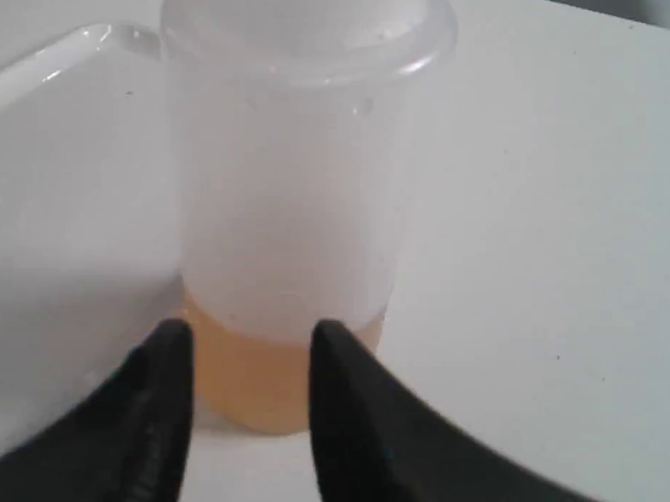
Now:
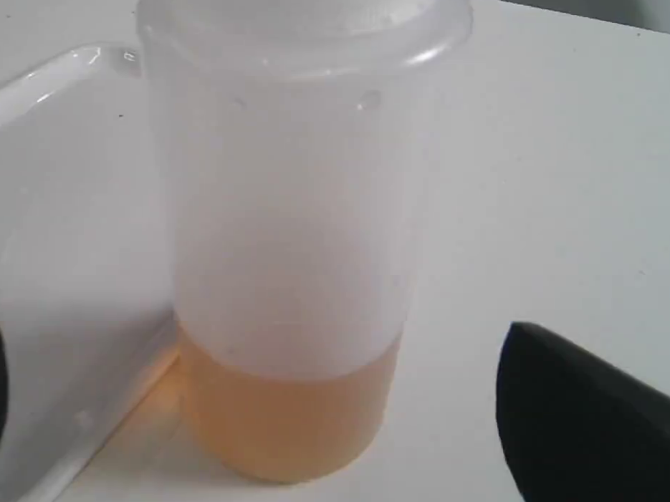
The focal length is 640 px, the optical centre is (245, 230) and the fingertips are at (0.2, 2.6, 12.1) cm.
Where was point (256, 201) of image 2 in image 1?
[260, 189]
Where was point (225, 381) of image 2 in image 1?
[227, 342]
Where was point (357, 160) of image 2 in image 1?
[351, 155]
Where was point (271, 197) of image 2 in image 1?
[273, 186]
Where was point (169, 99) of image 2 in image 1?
[186, 97]
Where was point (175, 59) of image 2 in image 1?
[192, 63]
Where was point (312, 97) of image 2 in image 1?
[314, 101]
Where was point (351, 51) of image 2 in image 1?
[349, 62]
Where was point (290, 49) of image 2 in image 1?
[296, 59]
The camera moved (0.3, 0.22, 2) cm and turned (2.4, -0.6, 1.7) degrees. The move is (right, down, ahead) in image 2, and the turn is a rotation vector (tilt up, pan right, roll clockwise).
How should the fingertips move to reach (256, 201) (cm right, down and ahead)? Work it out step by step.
Match in image 1: (260, 189)
Lens distortion: small, but the shift is too small to rely on once the turn is undone
Estimated depth: about 13.4 cm
Right of the camera = (x - centre x) * depth / focal length = (256 - 245) * 13.4 / 640 = 0.2 cm
Down from the camera = (y - centre y) * depth / focal length = (201 - 230) * 13.4 / 640 = -0.6 cm
From the fingertips = (right, down, depth) - fingertips = (0.2, -0.6, 13.4) - (0.2, 2.6, 12.1) = (0.0, -3.2, 1.3) cm
Between the fingers? no
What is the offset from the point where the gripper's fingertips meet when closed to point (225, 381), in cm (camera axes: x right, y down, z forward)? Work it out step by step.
Match in image 1: (227, 342)
Lens distortion: small
With the camera's turn undone = (227, 342) rotated by (-2.4, 0.6, -1.7) degrees = (237, 370)
Disparity in x = 237 - 225 = 12 px
Pixels from centre = 237 - 245 = -8 px
Depth = (focal length * move right - pixels from centre * move ahead) / disparity = (640 * 0.3 - (-8) * 2) / 12 = (192 - (-16)) / 12 = 208 / 12 = 17.3 cm
Right of the camera = (x - centre x) * depth / focal length = (225 - 245) * 17.3 / 640 = -0.5 cm
Down from the camera = (y - centre y) * depth / focal length = (381 - 230) * 17.3 / 640 = 4.1 cm
From the fingertips = (right, down, depth) - fingertips = (-0.5, 4.1, 17.3) - (0.2, 2.6, 12.1) = (-0.7, 1.5, 5.2) cm
Between the fingers? no
